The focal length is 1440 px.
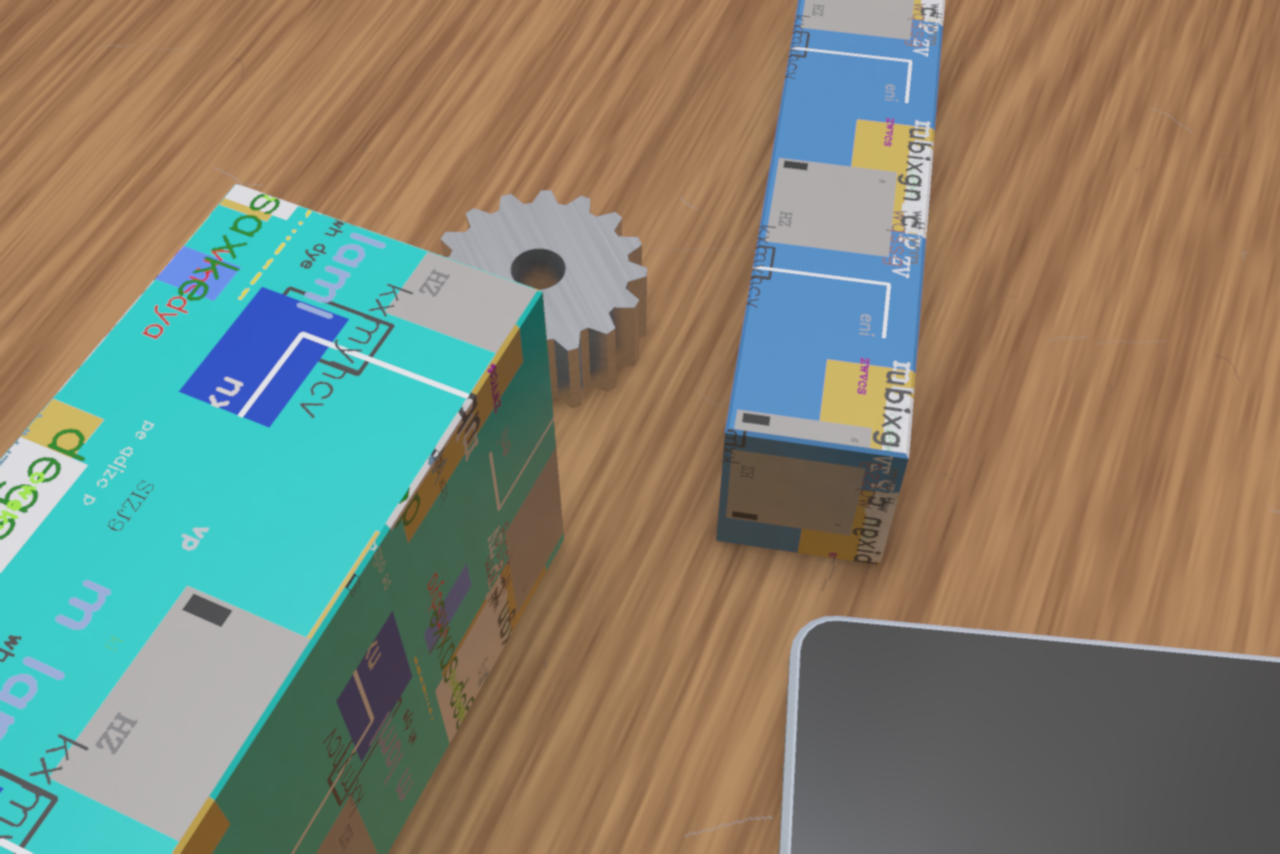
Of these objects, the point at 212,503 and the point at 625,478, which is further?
the point at 625,478

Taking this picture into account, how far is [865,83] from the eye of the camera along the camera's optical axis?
36.8cm

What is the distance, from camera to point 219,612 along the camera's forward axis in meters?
0.229

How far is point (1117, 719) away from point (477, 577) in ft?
0.459

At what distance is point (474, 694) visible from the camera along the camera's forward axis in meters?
0.318

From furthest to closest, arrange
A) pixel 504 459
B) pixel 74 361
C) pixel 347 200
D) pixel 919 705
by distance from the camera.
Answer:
pixel 347 200, pixel 74 361, pixel 919 705, pixel 504 459

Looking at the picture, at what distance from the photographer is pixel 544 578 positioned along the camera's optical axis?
338 mm

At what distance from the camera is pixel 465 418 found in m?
0.254

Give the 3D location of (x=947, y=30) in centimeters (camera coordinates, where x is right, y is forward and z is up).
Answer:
(9.6, 45.0, 12.4)

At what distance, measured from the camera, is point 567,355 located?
34.9 centimetres

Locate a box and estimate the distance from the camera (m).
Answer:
(836, 286), 0.329 m

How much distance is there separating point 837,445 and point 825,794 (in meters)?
0.073

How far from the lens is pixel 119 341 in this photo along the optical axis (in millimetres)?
261

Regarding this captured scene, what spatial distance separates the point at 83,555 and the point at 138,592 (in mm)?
12

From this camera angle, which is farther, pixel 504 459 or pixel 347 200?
pixel 347 200

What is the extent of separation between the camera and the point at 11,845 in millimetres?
208

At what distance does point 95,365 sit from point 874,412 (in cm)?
15.6

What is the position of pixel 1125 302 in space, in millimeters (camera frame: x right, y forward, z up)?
(130, 386, 33)
